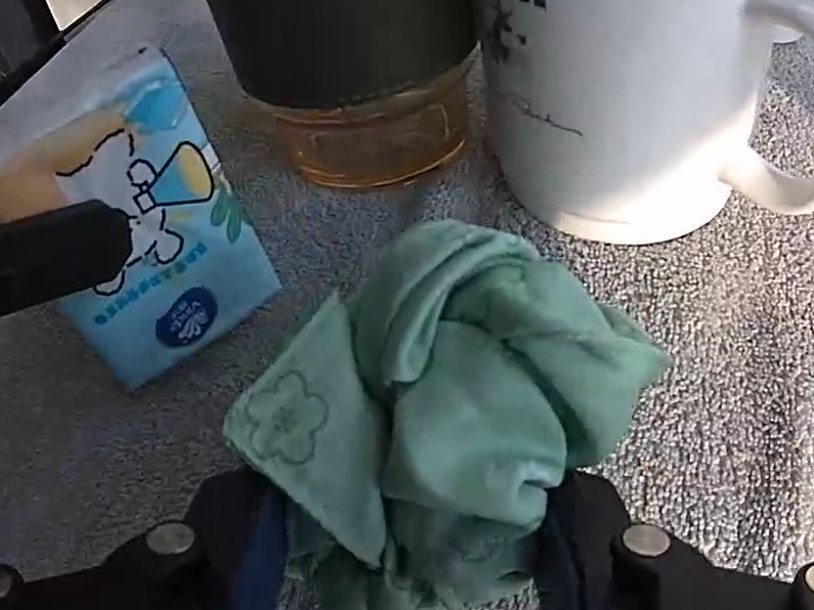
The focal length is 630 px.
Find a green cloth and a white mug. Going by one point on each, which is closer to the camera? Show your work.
Green cloth: pixel (416, 423), depth ≈ 8.7 cm
White mug: pixel (627, 44), depth ≈ 13.5 cm
Comparison: 8.7 < 13.5
Closer to the camera: green cloth
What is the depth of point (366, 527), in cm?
8.8
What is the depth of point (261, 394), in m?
0.095
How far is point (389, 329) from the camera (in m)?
0.096
